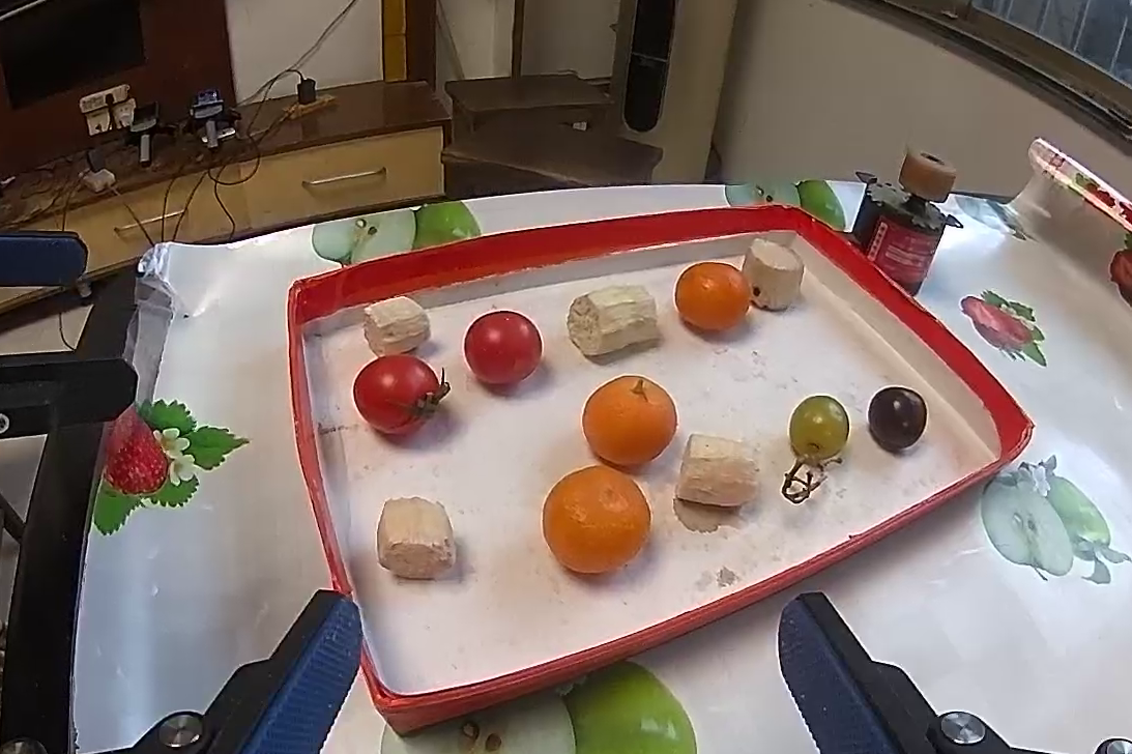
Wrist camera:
Prompt: With the gripper opened to 24 mm, will the round orange fruit at (714, 292) fit between the fingers?
[A] No
[B] Yes
Response: [A] No

Prompt: What depth would a depth sensor at the camera report for the round orange fruit at (714, 292)?
[A] 290 mm
[B] 582 mm
Response: [A] 290 mm

